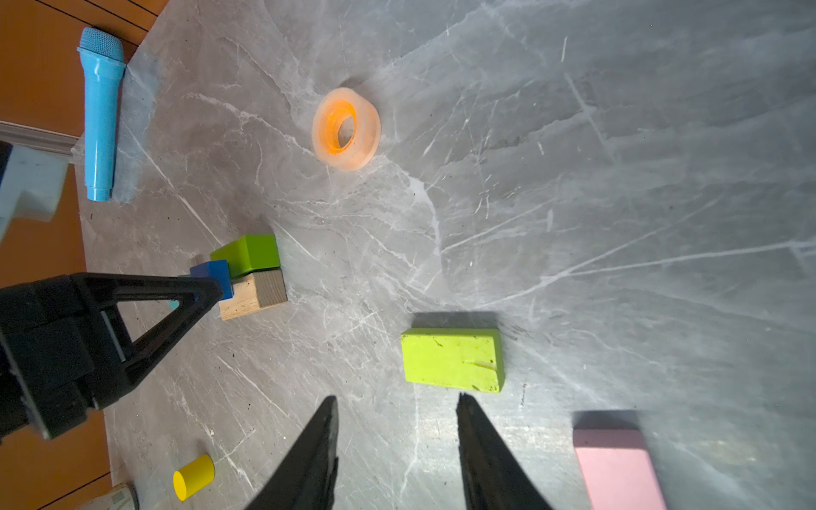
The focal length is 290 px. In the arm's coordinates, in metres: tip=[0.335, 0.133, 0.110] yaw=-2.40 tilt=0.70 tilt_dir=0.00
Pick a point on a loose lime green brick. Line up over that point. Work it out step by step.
Loose lime green brick: at (453, 359)
Going straight down, the gripper lands at: (471, 337)
Error right in the picture ≈ -0.011 m
Error up in the picture ≈ -0.013 m
Picture right, in the arm's axes = (cos(yaw), sin(yaw)) = (cos(-2.40), sin(-2.40)) = (-0.737, -0.675)
Picture up, in the arm's axes = (-sin(yaw), cos(yaw)) = (0.675, -0.737)
Move = error right · picture right + error up · picture up = -0.011 · (-0.737, -0.675) + (-0.013) · (0.675, -0.737) = (-0.001, 0.017) m
Goal = tip + move = (0.335, 0.133) + (-0.001, 0.017) = (0.334, 0.150) m
Distance to move = √((-0.001)² + 0.017²) = 0.017 m
Lined up before the move (within 0.02 m)? 0.017 < 0.02, so yes
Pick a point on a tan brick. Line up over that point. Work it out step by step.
Tan brick: at (252, 296)
Going straight down, the gripper lands at: (471, 337)
Error right in the picture ≈ -0.182 m
Error up in the picture ≈ 0.010 m
Picture right, in the arm's axes = (cos(yaw), sin(yaw)) = (cos(-2.40), sin(-2.40)) = (-0.737, -0.675)
Picture up, in the arm's axes = (-sin(yaw), cos(yaw)) = (0.675, -0.737)
Move = error right · picture right + error up · picture up = -0.182 · (-0.737, -0.675) + 0.010 · (0.675, -0.737) = (0.141, 0.115) m
Goal = tip + move = (0.335, 0.133) + (0.141, 0.115) = (0.476, 0.248) m
Distance to move = √(0.141² + 0.115²) = 0.182 m
Lined up before the move (within 0.02 m)? 0.182 ≥ 0.02, so no
